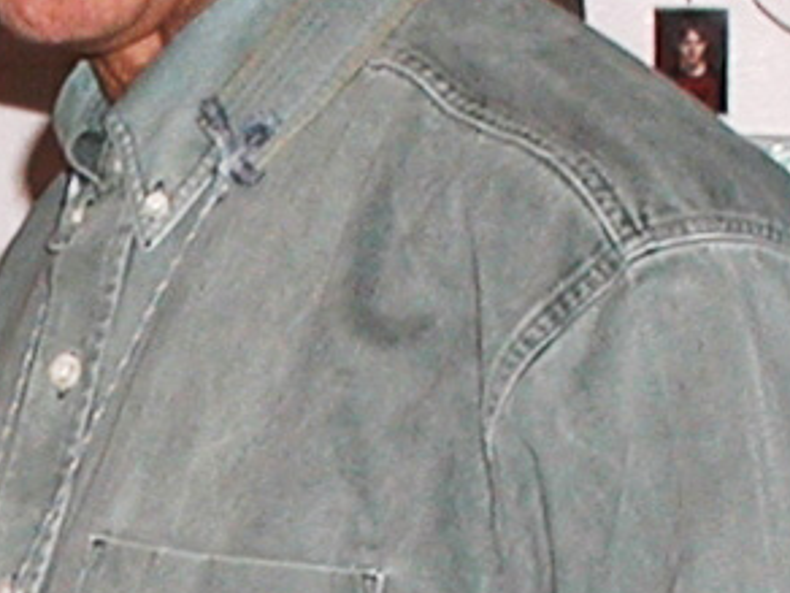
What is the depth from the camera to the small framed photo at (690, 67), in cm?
286.1
